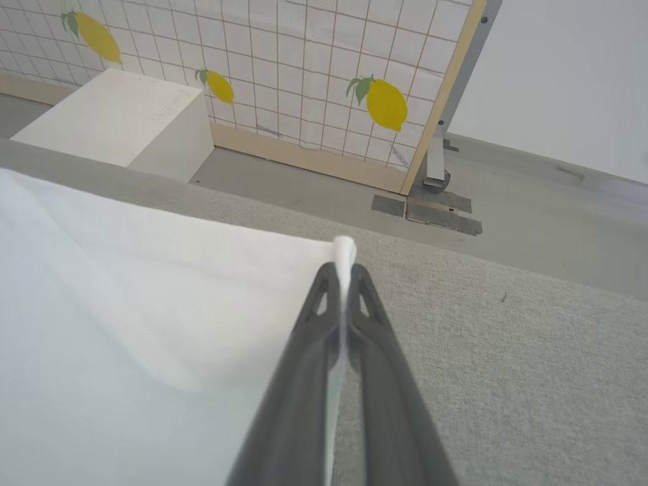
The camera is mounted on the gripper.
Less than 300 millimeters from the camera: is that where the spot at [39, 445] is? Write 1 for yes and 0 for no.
1

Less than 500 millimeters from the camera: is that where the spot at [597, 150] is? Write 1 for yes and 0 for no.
0

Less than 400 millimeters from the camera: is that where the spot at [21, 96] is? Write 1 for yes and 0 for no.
0

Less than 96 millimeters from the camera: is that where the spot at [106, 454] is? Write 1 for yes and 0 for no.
0

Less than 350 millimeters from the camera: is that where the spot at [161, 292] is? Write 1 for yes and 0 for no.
1

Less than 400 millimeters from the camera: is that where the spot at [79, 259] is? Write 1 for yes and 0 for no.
1

